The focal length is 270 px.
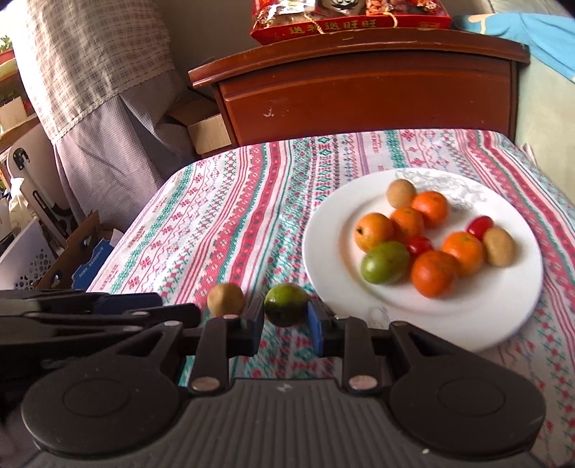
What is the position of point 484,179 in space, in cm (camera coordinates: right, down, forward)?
(23.3, -7.4, 24.2)

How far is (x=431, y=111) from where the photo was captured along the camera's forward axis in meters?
0.30

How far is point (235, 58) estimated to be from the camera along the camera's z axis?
11.22 inches

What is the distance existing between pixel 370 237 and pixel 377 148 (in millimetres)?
198

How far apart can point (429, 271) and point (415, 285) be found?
0.01 metres

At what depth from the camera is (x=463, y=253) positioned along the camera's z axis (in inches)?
6.03

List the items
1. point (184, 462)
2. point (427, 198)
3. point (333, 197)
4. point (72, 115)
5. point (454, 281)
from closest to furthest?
point (184, 462) < point (454, 281) < point (427, 198) < point (333, 197) < point (72, 115)

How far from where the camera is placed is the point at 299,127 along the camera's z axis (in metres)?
0.36

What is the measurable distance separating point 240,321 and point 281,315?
0.145 feet

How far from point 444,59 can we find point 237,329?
37.9 cm

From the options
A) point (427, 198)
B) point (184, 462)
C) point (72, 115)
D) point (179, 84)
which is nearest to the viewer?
point (184, 462)

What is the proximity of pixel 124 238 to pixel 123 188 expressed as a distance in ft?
0.83

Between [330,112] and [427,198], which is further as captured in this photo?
[330,112]

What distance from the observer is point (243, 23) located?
55.6 cm

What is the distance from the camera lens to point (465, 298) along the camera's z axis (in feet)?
0.49

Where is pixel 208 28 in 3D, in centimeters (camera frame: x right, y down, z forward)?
(-22.0, -62.2, 56.9)

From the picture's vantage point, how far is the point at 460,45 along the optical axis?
0.692 feet

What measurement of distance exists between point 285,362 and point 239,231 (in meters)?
0.15

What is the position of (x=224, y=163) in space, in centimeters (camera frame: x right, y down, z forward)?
(-9.1, -11.8, 38.4)

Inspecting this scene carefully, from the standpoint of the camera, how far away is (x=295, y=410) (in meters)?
0.05

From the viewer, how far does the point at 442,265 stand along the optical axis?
14.8 centimetres

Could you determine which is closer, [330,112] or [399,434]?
[399,434]

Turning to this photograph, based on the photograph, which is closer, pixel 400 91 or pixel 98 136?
pixel 400 91
